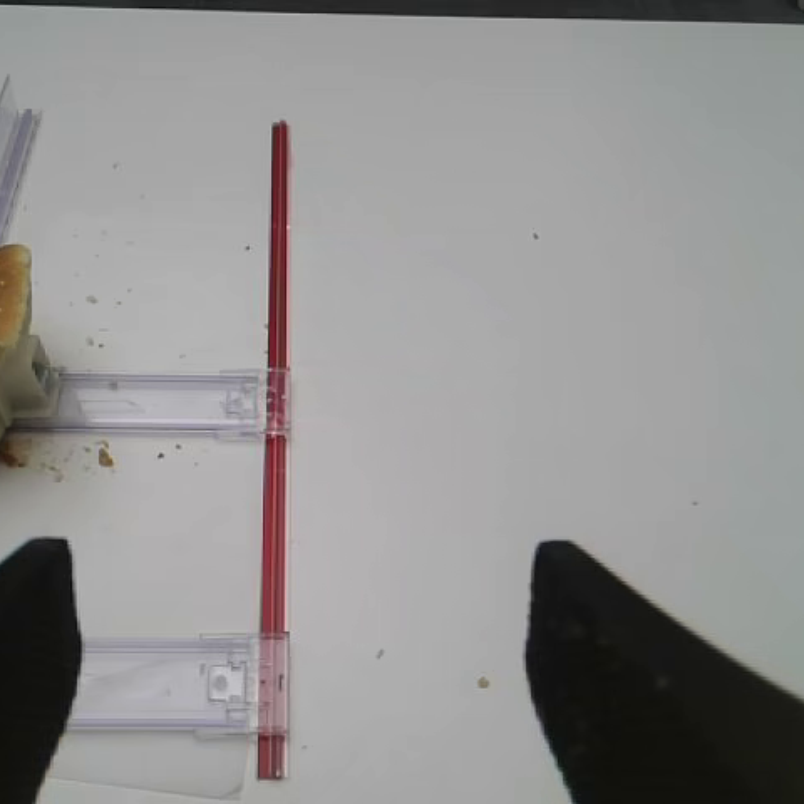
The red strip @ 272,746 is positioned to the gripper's left.
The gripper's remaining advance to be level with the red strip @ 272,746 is 5 inches.
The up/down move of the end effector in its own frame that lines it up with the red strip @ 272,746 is 7 inches down.
